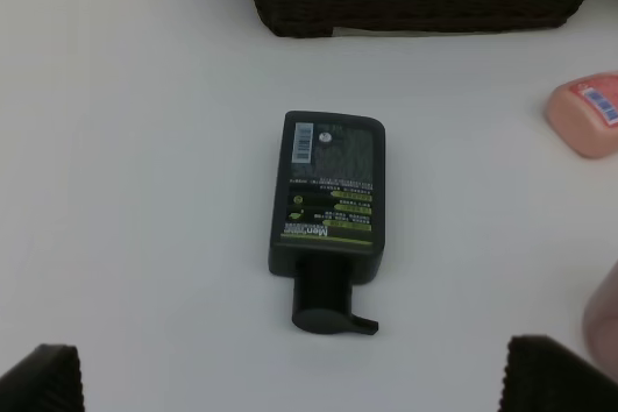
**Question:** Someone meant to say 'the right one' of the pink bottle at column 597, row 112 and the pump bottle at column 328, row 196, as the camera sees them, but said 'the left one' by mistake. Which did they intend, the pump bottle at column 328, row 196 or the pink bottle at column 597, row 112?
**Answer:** The pink bottle

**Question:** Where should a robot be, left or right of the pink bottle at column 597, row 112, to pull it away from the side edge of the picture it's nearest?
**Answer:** Left

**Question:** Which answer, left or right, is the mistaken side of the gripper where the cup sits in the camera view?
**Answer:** Left

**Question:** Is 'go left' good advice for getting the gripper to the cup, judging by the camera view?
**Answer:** No

